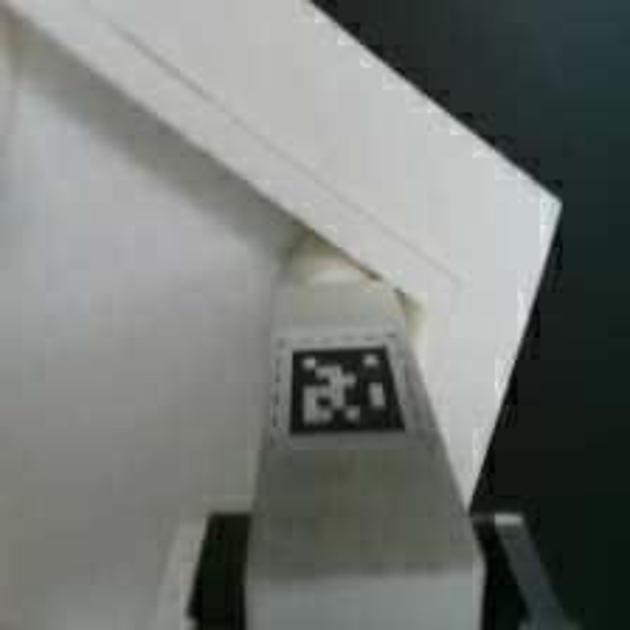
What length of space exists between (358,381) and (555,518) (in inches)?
4.70

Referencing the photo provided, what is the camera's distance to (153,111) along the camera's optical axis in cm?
10.5

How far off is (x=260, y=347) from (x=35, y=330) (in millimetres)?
71

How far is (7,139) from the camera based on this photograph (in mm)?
131

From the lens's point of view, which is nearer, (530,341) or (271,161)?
(271,161)

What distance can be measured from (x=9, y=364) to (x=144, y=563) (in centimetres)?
5.7

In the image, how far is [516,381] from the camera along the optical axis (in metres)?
0.153

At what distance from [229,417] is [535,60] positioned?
11.5 cm

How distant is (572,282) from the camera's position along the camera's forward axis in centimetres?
14.8

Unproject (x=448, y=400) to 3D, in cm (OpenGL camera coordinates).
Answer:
(3.5, -1.4, -12.1)

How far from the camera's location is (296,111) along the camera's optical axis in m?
0.106

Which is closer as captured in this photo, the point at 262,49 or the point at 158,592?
the point at 262,49

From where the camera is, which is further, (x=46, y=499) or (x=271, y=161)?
(x=46, y=499)

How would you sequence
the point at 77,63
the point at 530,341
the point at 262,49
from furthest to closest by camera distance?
the point at 530,341 > the point at 77,63 > the point at 262,49

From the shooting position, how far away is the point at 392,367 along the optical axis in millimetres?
85

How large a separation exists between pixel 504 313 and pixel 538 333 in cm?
4.2

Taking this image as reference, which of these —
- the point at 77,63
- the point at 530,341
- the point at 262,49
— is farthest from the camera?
the point at 530,341

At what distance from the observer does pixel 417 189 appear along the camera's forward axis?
11.1 centimetres

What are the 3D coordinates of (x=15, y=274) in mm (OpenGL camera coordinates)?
(-94, 6, -138)

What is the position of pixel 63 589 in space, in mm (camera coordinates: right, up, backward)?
(-91, -56, -159)

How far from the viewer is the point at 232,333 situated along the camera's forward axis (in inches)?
5.65

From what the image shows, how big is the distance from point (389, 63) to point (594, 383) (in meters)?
0.096

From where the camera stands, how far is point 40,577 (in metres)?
0.157
